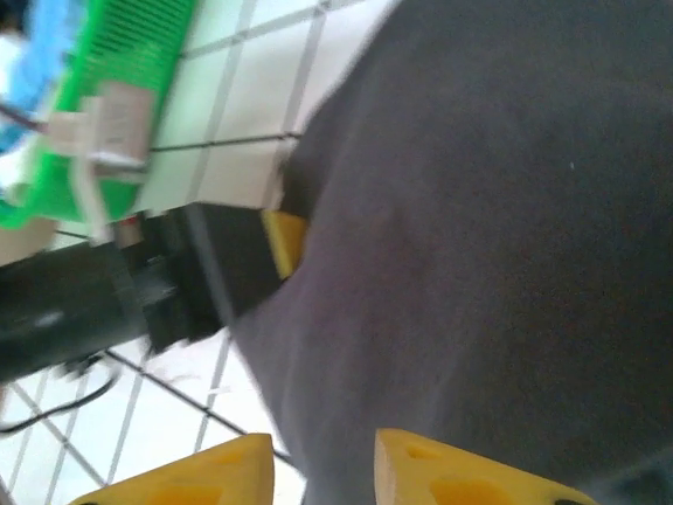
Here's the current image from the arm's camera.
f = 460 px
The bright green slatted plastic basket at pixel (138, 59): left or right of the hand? left
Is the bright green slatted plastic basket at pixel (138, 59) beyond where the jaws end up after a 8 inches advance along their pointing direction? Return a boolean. True
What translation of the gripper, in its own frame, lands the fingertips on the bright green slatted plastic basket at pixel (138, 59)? Left: 6.5 inches, up: 2.8 inches, forward: 15.9 inches
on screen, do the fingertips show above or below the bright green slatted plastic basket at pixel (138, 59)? Below
